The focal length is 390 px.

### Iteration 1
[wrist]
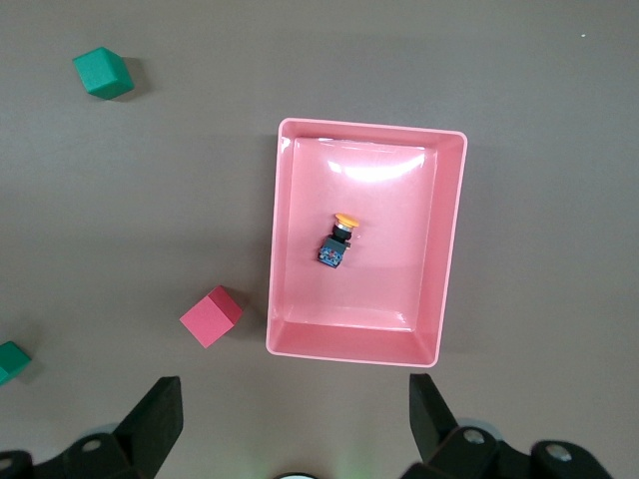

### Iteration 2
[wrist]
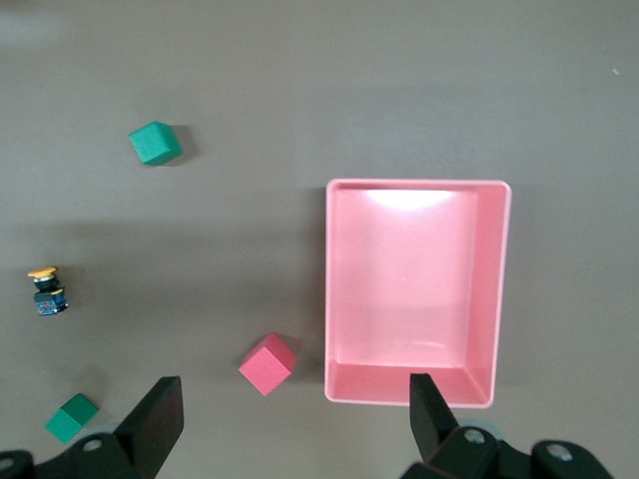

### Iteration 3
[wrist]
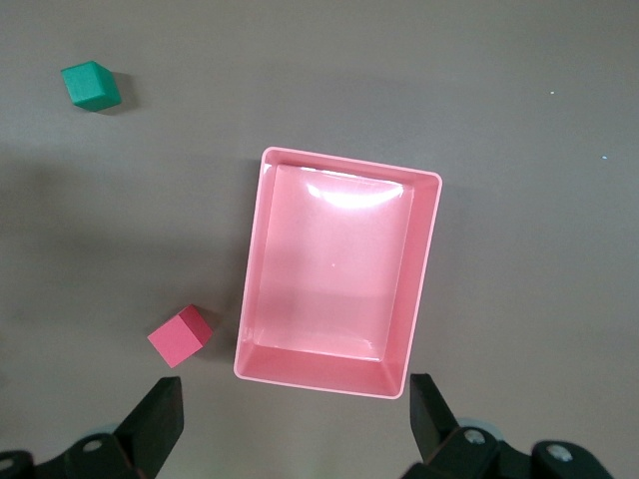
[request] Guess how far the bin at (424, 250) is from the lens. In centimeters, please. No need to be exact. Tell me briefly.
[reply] Approximately 53 centimetres.
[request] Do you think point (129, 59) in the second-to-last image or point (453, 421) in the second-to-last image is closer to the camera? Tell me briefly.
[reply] Looks like point (453, 421) in the second-to-last image.
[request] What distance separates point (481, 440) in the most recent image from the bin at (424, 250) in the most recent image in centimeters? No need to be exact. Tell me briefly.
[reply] Around 44 centimetres.
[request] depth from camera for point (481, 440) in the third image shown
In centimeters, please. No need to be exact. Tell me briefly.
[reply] It's 10 centimetres away.
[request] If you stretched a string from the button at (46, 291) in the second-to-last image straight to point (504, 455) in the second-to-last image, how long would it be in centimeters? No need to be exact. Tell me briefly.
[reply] Straight line: 75 centimetres.
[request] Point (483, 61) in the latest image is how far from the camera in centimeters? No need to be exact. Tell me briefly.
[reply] It's 59 centimetres away.
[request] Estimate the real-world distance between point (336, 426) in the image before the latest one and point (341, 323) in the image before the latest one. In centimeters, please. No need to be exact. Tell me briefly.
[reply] 19 centimetres
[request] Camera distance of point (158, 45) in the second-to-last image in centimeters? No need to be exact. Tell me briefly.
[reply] It's about 60 centimetres away.
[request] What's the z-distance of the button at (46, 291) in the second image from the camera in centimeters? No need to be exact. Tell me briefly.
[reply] The depth is 65 centimetres.
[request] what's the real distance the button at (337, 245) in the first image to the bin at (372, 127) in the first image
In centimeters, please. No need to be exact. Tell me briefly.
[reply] It comes to 18 centimetres.
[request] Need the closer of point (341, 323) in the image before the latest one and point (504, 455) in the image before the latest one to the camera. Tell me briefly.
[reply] Point (504, 455) in the image before the latest one is the nearer one.
